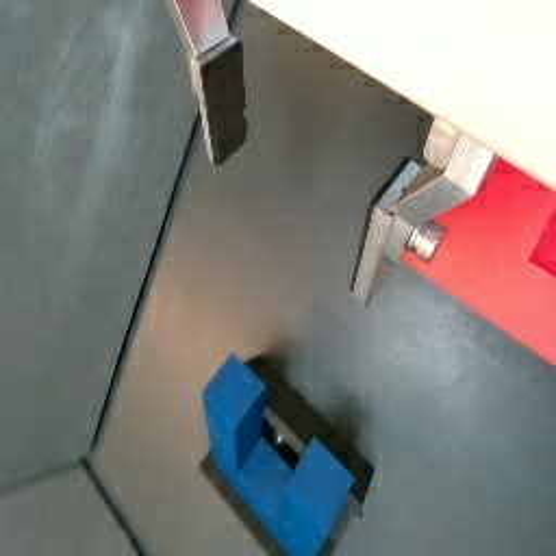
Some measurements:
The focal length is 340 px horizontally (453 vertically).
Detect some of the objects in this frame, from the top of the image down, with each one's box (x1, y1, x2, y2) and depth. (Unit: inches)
1. red board: [404, 161, 556, 365]; 7.2 in
2. blue plastic block: [204, 356, 265, 469]; 8.7 in
3. blue plastic block: [278, 439, 354, 554]; 7.8 in

